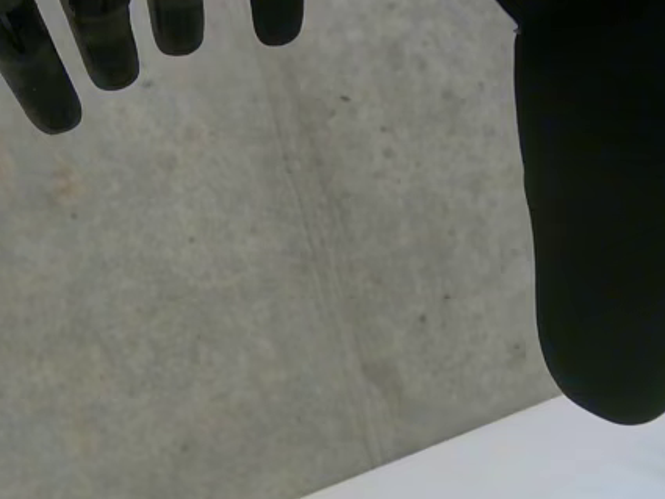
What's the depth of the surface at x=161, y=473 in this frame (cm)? About 65.0 centimetres from the camera.
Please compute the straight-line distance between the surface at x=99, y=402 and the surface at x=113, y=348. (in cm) Close to 6.0 centimetres.
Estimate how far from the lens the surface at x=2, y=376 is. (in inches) Its depth is about 23.9 inches.
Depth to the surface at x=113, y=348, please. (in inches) That's 25.1 inches.
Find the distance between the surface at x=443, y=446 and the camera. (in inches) That's 28.7 inches.
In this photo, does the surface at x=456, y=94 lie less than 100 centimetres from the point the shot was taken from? yes
